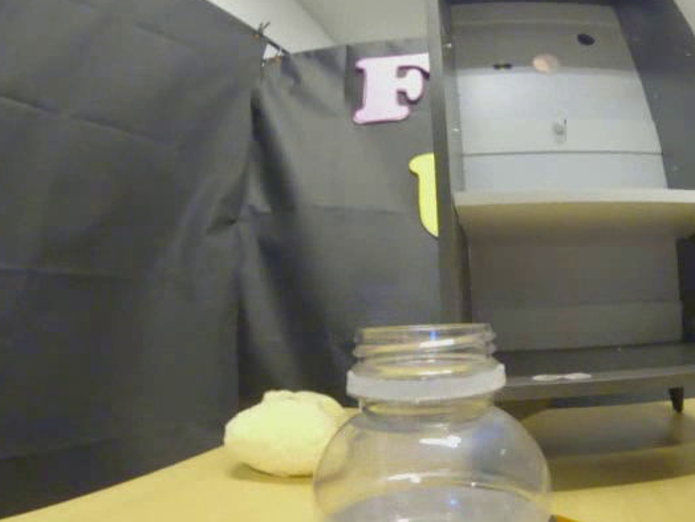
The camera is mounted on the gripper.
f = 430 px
If you measured straight from the spot at column 283, row 230 to the spot at column 154, row 186 with a ruler, what would you get? No need to be exact.

380 mm

If you measured straight from the spot at column 406, row 283 to the spot at column 484, row 40 with a ruler, what would you get? No need to be exact.

669 mm

If you measured straight from the spot at column 66, row 312 to the spot at column 500, row 110 with a ruler, what would you get? No need to be exact.

968 mm

Between the spot at column 154, row 186 and the spot at column 484, row 40, which is nearer the lens?

The spot at column 484, row 40

From this vantage point, how far off is the spot at column 66, row 312? No need to be exact.

762 mm

how much further is the spot at column 283, row 230 than the spot at column 500, row 110 from the cam
No need to be exact.

470 mm

